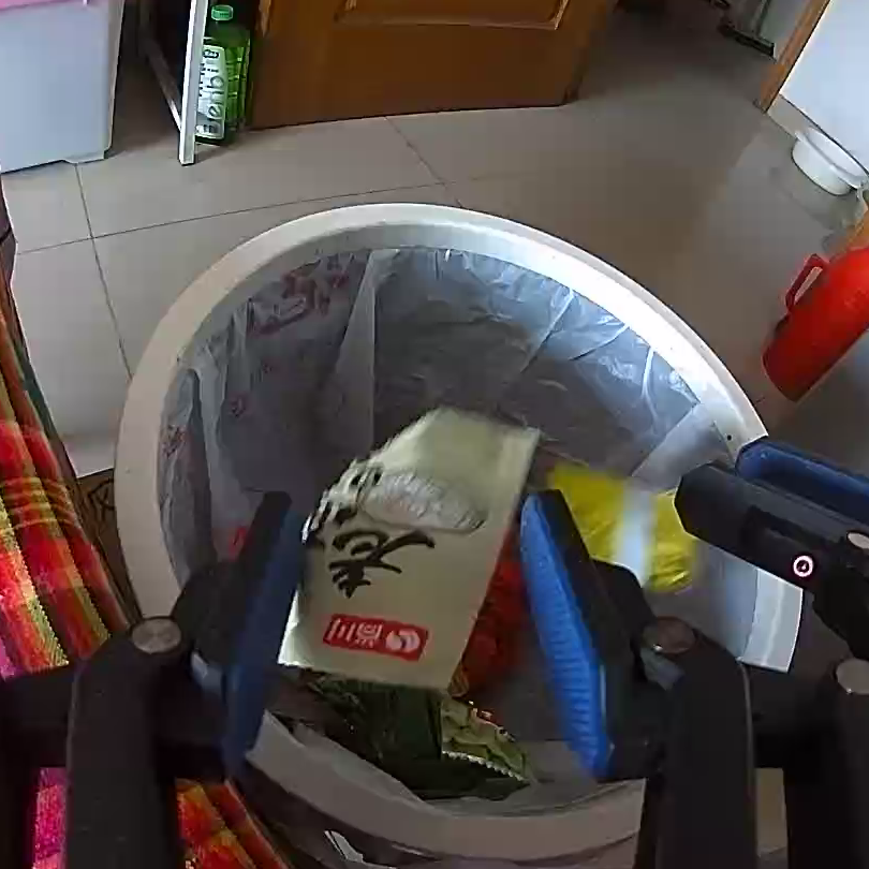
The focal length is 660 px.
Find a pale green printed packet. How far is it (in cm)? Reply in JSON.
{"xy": [408, 546], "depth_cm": 11.5}
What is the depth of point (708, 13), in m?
2.567
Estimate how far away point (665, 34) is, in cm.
229.1
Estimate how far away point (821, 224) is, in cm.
158.0
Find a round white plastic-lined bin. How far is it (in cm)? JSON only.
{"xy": [161, 396], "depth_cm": 18.4}
